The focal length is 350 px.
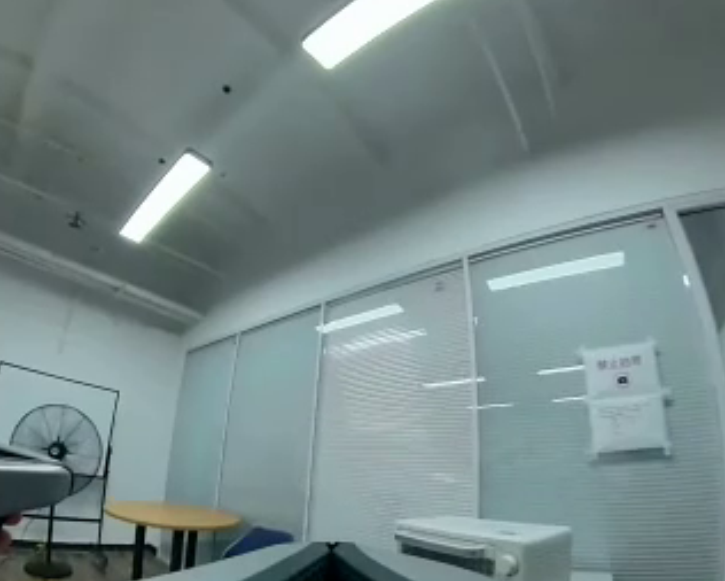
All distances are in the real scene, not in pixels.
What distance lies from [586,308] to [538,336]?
25.8 cm

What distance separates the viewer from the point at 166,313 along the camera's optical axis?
337.8cm

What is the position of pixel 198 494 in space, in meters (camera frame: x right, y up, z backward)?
(-1.469, -1.761, -2.491)

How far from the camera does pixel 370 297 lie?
7.601 ft

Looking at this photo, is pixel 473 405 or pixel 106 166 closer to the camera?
pixel 473 405

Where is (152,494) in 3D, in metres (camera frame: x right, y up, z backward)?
(-2.147, -1.979, -2.706)

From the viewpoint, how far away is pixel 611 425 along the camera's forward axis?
1185 mm

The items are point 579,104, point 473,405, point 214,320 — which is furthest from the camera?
point 214,320

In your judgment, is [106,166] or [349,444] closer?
[349,444]

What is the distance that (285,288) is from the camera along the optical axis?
2.942 meters

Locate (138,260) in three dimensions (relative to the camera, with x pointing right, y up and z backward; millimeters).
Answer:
(-2630, 460, -3716)

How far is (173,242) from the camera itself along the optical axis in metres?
3.824

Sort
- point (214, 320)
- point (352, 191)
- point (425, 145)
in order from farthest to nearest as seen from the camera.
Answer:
point (214, 320) > point (352, 191) > point (425, 145)

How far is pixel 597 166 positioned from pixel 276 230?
2.721m

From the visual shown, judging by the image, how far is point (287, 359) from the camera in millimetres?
2544

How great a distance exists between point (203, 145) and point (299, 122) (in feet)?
2.849

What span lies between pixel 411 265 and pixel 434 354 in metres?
0.625

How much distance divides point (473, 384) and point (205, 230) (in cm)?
327.0

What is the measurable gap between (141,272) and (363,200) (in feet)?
9.134

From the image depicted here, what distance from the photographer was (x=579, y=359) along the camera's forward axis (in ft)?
4.587

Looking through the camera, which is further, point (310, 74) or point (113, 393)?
point (113, 393)

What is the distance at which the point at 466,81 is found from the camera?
7.435ft

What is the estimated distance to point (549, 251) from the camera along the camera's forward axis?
67.57 inches
